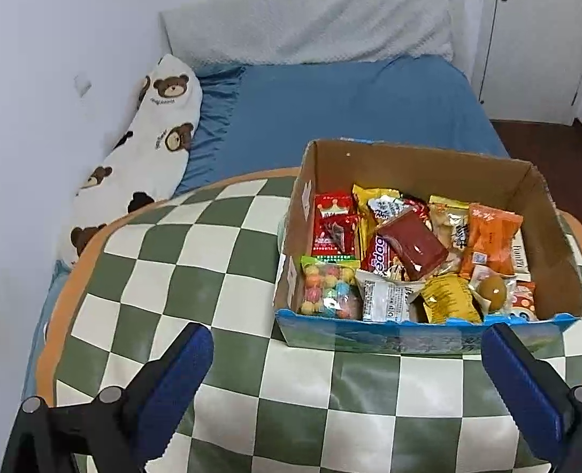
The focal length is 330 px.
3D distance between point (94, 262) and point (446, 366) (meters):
0.51
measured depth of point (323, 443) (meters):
0.30
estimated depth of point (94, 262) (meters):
0.44
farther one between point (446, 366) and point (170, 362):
point (446, 366)
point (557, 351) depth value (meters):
0.29
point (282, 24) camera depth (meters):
1.35
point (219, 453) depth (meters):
0.30
